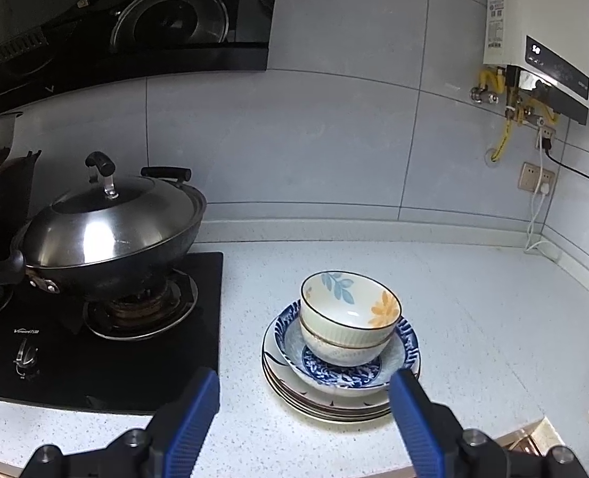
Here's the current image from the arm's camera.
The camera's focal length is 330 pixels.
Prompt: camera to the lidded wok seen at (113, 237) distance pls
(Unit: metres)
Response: About 0.338 metres from the camera.

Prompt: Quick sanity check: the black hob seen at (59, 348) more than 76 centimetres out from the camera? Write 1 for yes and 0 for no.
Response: 0

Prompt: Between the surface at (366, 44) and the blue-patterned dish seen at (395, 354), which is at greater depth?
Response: I'd go with the surface at (366, 44).

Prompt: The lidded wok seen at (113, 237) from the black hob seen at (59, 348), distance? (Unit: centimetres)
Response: My estimate is 20.5 centimetres.

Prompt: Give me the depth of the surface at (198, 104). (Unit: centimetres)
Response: The surface at (198, 104) sits about 59.9 centimetres away.

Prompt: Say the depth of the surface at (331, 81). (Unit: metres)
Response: About 0.618 metres from the camera.

